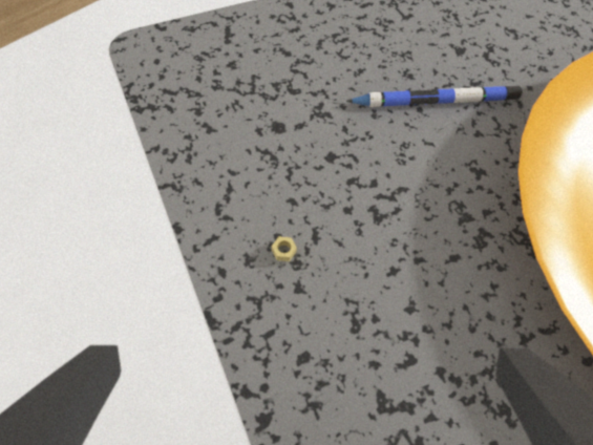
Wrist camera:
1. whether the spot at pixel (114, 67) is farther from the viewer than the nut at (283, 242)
Yes.
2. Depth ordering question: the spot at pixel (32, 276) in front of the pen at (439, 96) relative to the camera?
Yes.
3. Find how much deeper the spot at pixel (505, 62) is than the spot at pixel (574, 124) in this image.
Roughly 0.04 metres.
